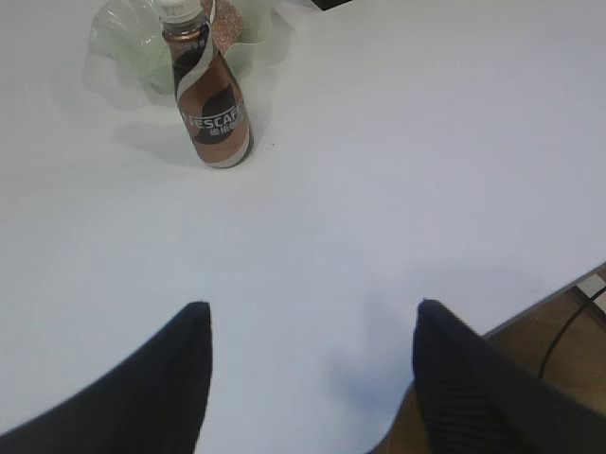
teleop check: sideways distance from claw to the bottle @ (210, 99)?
3.2 inches to the left

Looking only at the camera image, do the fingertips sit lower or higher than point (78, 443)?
higher

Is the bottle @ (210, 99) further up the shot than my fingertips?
yes

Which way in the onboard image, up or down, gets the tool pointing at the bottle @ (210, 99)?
up

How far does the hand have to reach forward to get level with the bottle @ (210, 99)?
about 11.5 inches

